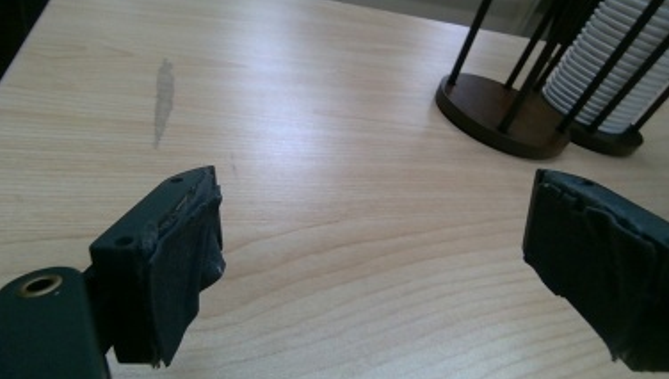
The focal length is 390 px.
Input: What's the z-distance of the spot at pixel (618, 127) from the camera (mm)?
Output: 318
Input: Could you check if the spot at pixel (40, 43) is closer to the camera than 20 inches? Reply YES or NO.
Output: YES.
